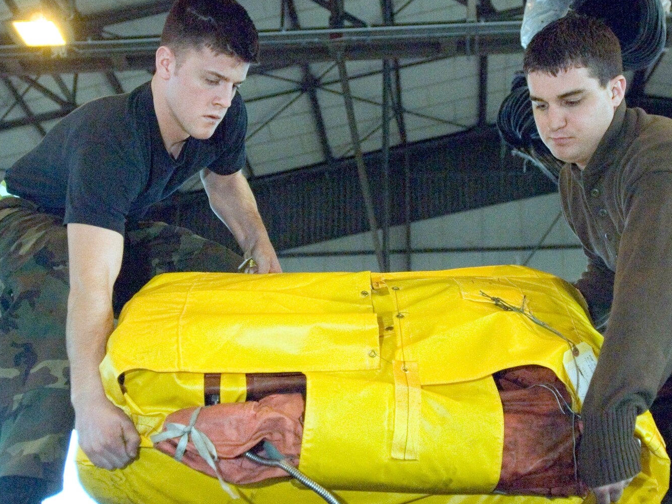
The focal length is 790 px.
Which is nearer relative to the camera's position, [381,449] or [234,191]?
[381,449]

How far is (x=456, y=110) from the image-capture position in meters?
14.1

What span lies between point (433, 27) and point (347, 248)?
7375 millimetres

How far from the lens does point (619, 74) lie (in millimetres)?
2200

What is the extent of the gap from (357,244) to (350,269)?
63 centimetres

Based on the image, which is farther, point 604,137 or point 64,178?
point 64,178

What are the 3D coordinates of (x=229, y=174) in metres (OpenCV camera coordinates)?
(-0.40, -0.29, 3.05)

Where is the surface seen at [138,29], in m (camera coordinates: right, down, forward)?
(-2.37, -2.67, 9.77)

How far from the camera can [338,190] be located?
14481 mm

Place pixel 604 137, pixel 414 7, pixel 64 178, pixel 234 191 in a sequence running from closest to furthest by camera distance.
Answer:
pixel 604 137
pixel 64 178
pixel 234 191
pixel 414 7

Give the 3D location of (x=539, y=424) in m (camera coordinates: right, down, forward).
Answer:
(0.45, 0.38, 1.70)

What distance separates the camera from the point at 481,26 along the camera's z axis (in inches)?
280

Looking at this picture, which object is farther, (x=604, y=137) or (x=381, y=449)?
(x=604, y=137)

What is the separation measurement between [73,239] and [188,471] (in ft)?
2.39

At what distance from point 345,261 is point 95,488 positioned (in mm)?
12444

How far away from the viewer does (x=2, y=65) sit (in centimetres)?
787

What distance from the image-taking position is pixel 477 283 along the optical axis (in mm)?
2041

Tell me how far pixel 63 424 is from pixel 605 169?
162 cm

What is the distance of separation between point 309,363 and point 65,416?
81 cm

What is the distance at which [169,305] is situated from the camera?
191cm

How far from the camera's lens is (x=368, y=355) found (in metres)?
1.75

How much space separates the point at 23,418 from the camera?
214 centimetres

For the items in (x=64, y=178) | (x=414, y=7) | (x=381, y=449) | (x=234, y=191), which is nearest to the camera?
(x=381, y=449)
